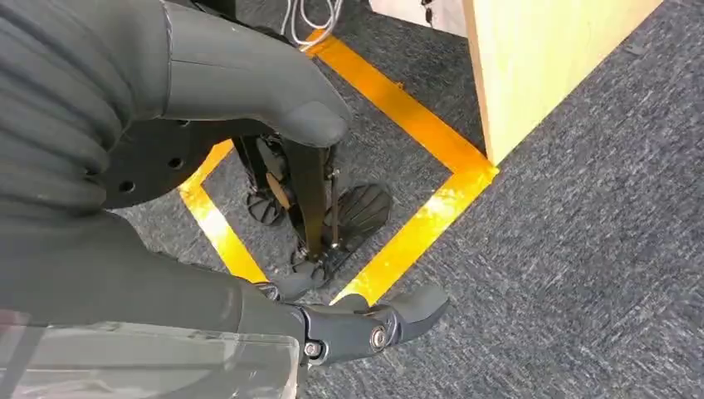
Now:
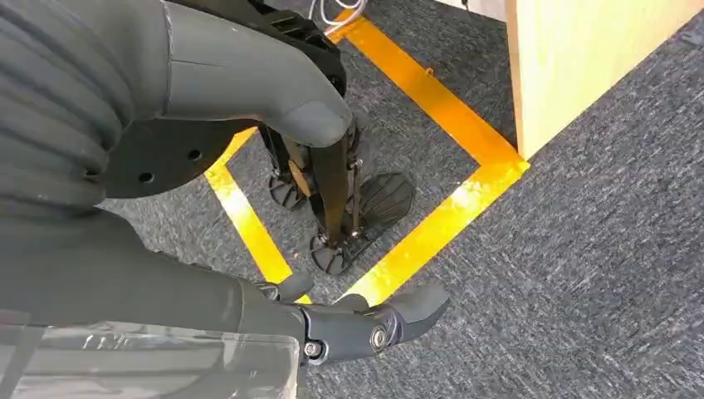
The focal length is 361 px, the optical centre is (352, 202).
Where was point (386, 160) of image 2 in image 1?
[362, 172]
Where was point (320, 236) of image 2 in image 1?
[301, 249]
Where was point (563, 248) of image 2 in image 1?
[535, 247]
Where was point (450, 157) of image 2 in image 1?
[424, 166]
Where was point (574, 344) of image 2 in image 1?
[552, 339]
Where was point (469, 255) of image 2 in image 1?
[447, 260]
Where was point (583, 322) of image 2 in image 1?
[559, 317]
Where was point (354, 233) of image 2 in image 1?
[335, 245]
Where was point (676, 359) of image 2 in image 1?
[645, 345]
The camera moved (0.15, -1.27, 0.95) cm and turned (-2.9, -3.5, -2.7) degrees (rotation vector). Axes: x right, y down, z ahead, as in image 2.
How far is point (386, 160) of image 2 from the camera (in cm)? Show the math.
In image 1: (362, 172)
Lens distortion: small
Corrected for the turn = (362, 172) rotated by (2.9, 3.5, 2.7) degrees = (386, 154)
Disparity in y = 154 - 160 = -6 px, too small to triangulate
Depth ≈ 72.8 cm
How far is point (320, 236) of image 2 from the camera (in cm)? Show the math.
In image 1: (301, 249)
Lens distortion: small
Corrected for the turn = (301, 249) rotated by (2.9, 3.5, 2.7) degrees = (322, 228)
Disparity in y = 228 - 236 = -8 px, too small to triangulate
Depth ≈ 67.2 cm
